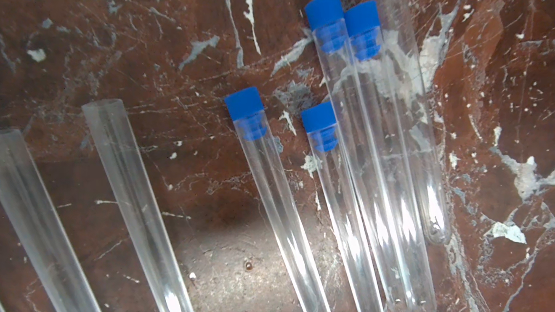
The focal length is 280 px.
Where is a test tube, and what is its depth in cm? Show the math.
Pixel: (3, 154)
Edges: (43, 286), (81, 268)
Span in the image = sqrt((81 - 43)^2 + (286 - 268)^2) = 42 px
Real span: about 1.9 cm
Depth = focal length * real span / span in the image = 280 * 1.9 / 42 = 12.7 cm
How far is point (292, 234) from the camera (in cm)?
15.2
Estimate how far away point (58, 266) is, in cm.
13.5
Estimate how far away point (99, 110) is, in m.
0.126
